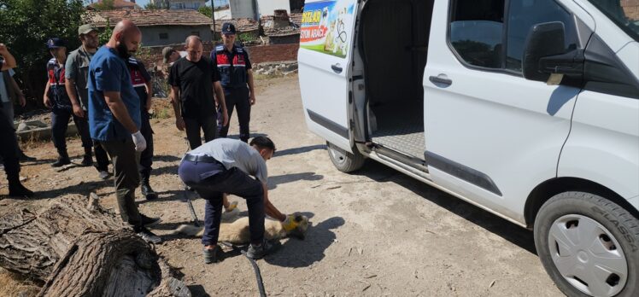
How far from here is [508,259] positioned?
3.18 meters

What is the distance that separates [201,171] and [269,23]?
108ft

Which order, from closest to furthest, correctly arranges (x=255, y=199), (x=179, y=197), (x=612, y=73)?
(x=612, y=73)
(x=255, y=199)
(x=179, y=197)

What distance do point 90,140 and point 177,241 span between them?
3.16 meters

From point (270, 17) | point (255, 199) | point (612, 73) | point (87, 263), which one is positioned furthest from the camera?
point (270, 17)

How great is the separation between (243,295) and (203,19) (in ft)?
105

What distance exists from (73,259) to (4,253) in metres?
0.90

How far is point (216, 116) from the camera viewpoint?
5117mm

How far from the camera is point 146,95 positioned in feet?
16.9

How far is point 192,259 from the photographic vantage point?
11.6 feet

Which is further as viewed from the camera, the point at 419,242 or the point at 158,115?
the point at 158,115

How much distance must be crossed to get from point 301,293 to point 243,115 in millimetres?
3541

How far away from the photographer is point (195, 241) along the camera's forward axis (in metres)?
3.83

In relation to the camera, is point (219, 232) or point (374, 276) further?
point (219, 232)

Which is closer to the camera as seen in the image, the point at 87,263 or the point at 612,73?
the point at 612,73

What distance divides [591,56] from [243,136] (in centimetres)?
471

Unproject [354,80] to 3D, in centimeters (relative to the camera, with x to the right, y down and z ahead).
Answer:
(36, -68, 420)

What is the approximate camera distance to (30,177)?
5.90 meters

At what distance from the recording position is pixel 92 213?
346 centimetres

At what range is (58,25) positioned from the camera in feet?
38.6

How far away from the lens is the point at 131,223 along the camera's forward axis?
12.4 ft

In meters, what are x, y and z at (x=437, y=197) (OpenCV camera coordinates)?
(1.21, 0.50, 4.30)

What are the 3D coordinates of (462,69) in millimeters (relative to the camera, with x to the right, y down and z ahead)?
(1018, -562, 2986)
